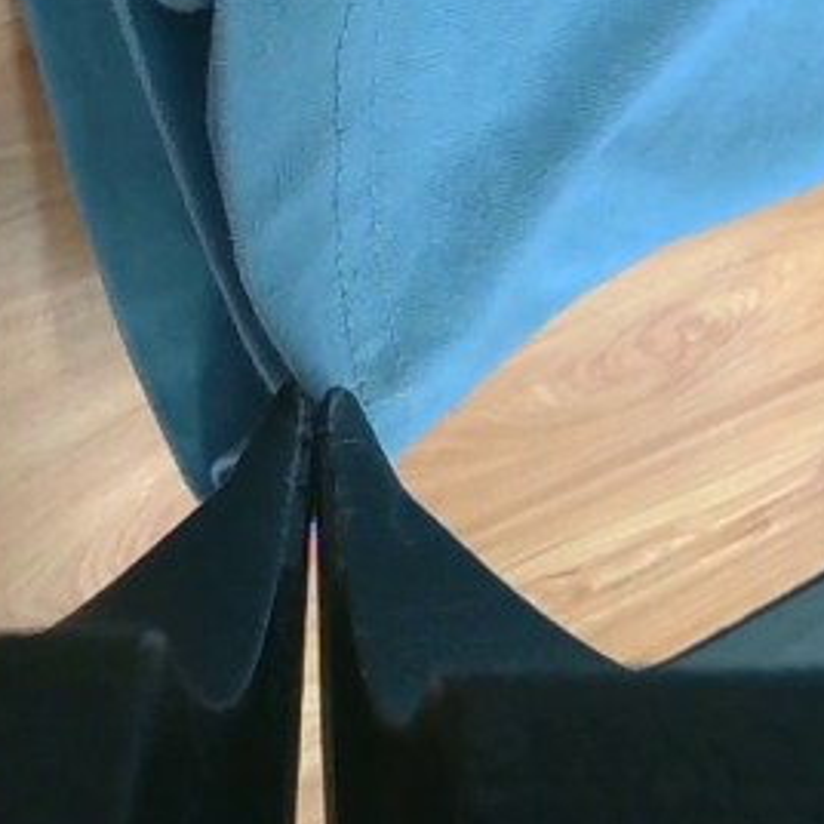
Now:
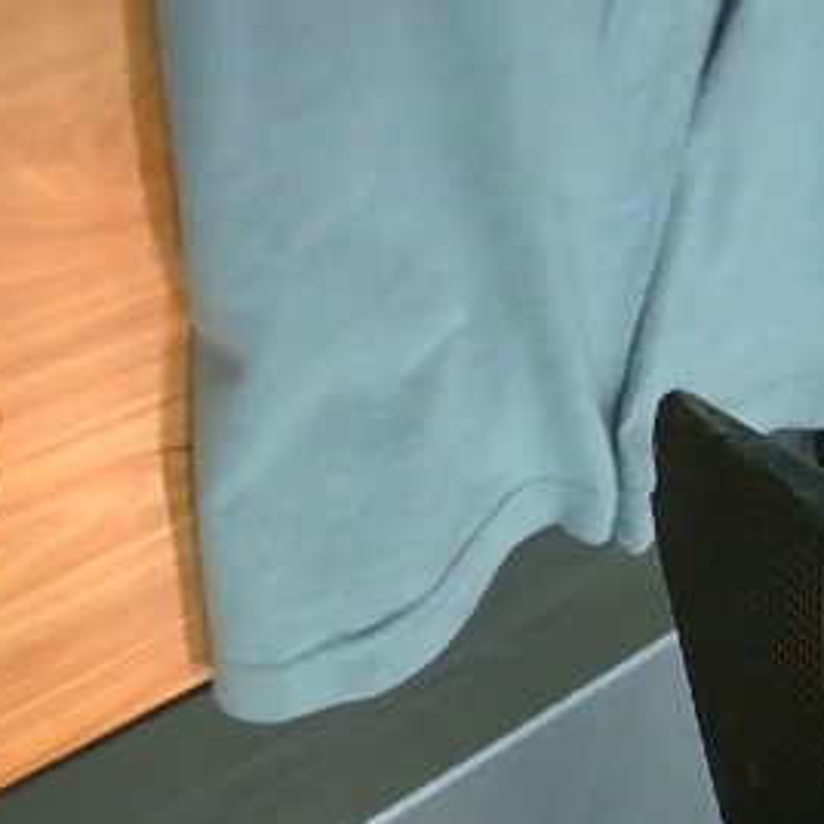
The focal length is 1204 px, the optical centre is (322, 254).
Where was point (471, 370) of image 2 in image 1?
hidden
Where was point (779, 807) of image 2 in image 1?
on the gripper
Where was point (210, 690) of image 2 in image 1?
hidden
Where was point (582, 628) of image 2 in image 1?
hidden
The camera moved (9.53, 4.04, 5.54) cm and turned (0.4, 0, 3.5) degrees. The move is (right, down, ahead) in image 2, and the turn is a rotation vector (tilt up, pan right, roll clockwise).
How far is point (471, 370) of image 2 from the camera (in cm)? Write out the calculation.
In image 1: hidden, so can't triangulate
Estimated depth ≈ 29.1 cm
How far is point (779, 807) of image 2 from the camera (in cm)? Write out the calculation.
In image 1: it moves with the camera, so can't triangulate
Estimated depth ≈ 10.5 cm
